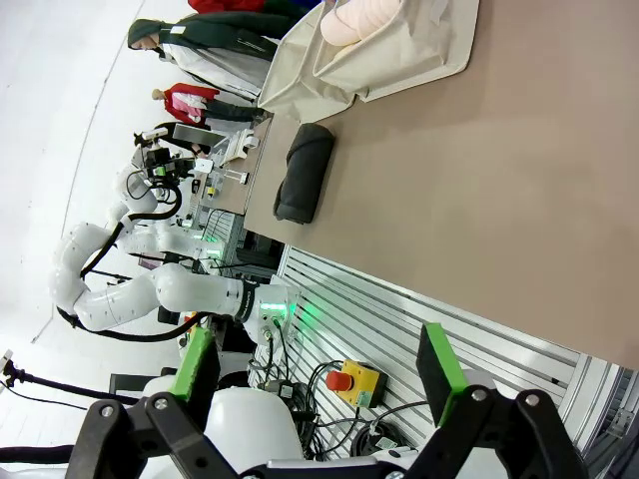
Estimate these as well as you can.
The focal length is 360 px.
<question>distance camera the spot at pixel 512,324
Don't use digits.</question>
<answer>thirty-two centimetres</answer>
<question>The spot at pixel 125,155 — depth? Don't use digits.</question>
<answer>three hundred sixty-six centimetres</answer>
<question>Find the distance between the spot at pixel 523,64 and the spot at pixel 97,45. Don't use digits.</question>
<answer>four hundred sixty-nine centimetres</answer>
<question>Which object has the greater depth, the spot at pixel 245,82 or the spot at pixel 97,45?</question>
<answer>the spot at pixel 97,45</answer>
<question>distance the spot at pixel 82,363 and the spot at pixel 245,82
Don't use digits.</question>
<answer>three hundred twenty-nine centimetres</answer>
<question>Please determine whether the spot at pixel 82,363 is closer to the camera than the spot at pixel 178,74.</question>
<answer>yes</answer>
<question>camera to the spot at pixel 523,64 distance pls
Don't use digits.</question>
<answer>thirty-five centimetres</answer>
